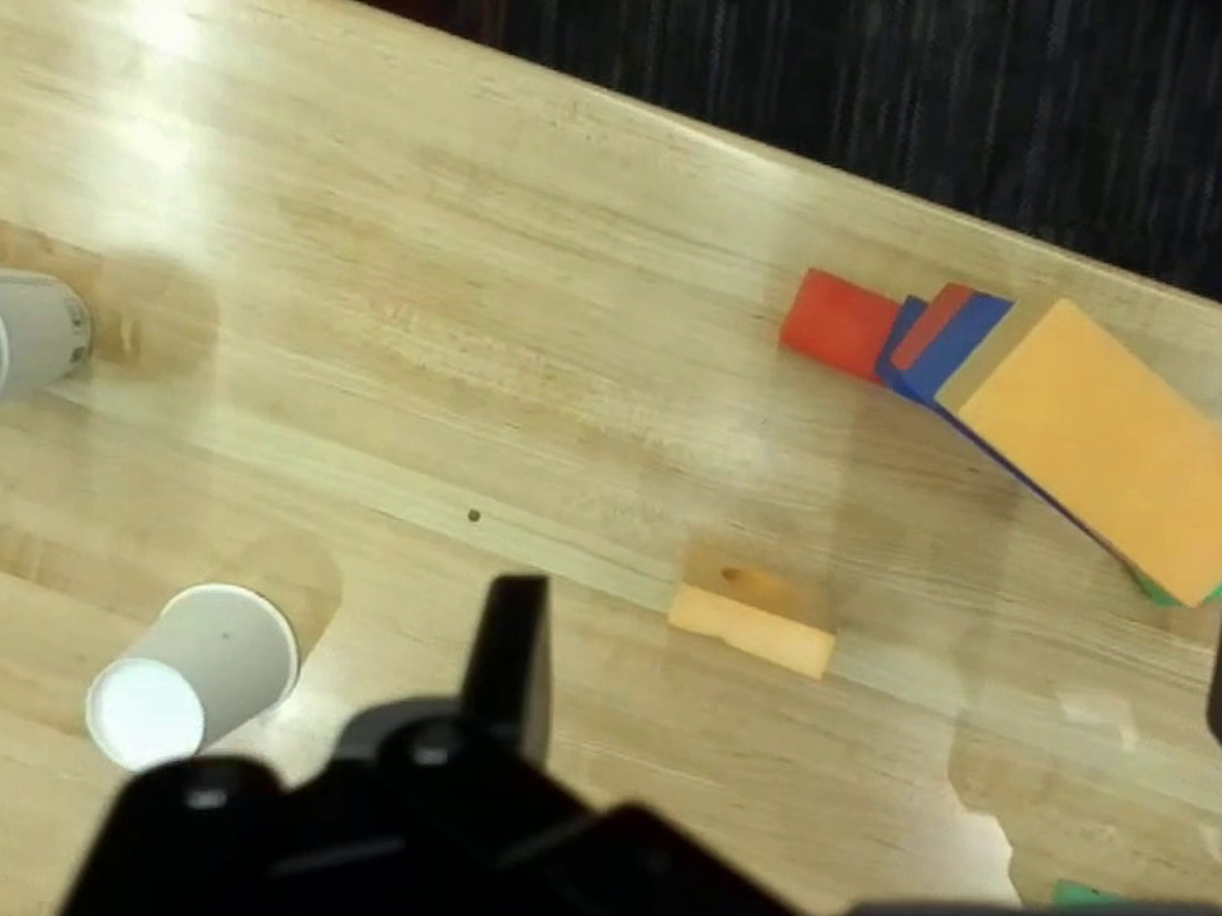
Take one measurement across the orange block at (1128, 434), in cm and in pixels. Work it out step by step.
Real span ≈ 3.7 cm
Edge pixels: (1064, 509), (1170, 386)
Apparent span = √((1170 - 1064)² + (509 - 386)²) = 162 px
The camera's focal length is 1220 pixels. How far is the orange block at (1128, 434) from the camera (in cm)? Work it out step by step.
Depth = focal length × real span / apparent span = 1220 × 3.7 / 162 = 27.9 cm
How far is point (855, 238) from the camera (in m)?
0.58
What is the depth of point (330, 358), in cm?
62.1
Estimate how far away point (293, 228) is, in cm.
61.6
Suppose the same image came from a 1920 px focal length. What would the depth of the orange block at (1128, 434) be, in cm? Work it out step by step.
Depth = focal length × real span / apparent span = 1920 × 3.7 / 162 = 43.9 cm
